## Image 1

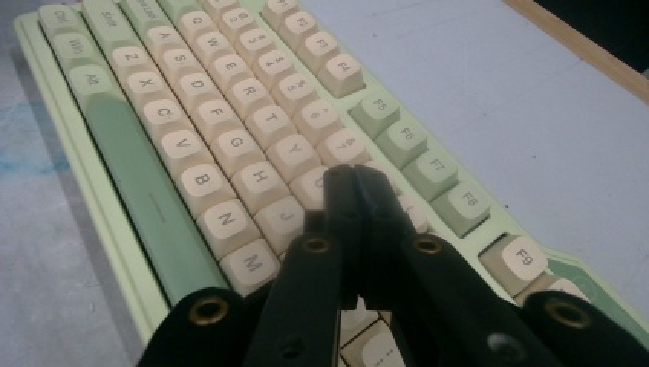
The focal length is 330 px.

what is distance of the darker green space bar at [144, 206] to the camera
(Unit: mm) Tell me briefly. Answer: The camera is 115 millimetres from the darker green space bar at [144, 206].
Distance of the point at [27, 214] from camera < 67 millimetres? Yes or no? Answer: No
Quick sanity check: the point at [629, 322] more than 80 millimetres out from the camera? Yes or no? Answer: Yes
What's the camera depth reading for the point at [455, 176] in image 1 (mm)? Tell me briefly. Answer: About 137 millimetres.
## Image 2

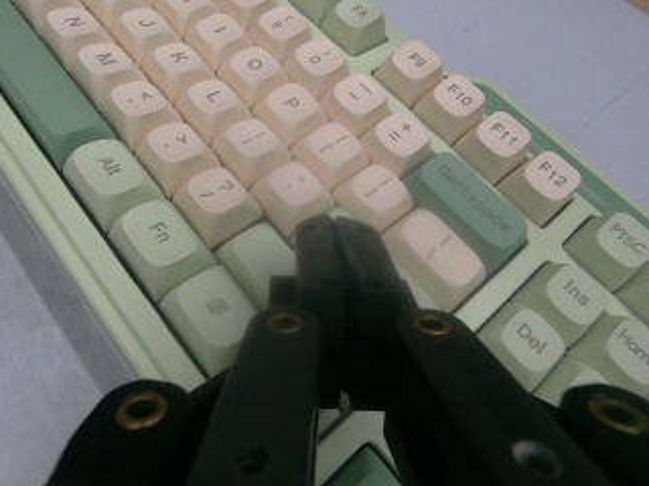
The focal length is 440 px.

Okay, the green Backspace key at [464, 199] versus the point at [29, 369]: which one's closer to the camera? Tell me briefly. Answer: Looks like the point at [29, 369].
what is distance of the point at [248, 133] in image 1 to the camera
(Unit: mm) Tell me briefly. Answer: The point at [248, 133] in image 1 sits about 140 millimetres away.
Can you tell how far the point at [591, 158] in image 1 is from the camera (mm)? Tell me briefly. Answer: 221 millimetres, roughly.
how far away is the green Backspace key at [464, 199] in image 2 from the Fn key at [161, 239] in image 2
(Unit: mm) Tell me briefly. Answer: I'd say 83 millimetres.
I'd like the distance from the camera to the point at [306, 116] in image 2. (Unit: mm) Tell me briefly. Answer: Looks like 132 millimetres.
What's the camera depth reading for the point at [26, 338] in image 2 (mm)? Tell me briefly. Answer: It's about 109 millimetres away.
